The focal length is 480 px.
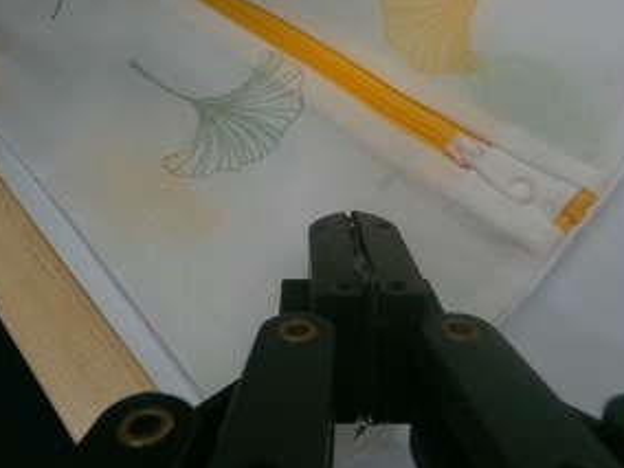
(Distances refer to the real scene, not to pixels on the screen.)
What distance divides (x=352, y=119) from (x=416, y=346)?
0.296 feet

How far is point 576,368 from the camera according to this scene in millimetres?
108

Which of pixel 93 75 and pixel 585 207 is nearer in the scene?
pixel 585 207

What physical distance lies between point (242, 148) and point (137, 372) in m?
0.078

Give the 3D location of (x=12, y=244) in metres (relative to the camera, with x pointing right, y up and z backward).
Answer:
(-0.115, -0.004, -0.182)

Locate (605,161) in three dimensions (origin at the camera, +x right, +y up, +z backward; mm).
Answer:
(76, 19, -123)

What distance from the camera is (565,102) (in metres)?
0.132

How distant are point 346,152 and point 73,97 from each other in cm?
10.8

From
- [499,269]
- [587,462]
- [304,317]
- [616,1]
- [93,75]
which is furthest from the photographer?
[93,75]

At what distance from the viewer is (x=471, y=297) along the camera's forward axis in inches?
4.60

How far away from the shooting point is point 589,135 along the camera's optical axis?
0.416ft

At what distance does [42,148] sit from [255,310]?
0.339ft

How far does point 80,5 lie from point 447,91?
0.158 metres

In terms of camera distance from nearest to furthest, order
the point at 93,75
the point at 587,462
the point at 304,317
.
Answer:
the point at 587,462 → the point at 304,317 → the point at 93,75

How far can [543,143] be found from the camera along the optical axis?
0.420 ft

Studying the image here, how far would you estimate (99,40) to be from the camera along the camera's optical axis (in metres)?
0.186

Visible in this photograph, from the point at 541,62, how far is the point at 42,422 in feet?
0.755

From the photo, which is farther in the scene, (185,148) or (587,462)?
(185,148)

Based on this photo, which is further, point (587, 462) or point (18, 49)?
point (18, 49)

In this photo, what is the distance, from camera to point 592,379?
0.349ft

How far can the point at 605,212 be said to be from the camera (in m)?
0.119

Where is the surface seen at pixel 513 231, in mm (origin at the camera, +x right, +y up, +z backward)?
(50, 1, -119)

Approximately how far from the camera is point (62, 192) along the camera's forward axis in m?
0.160
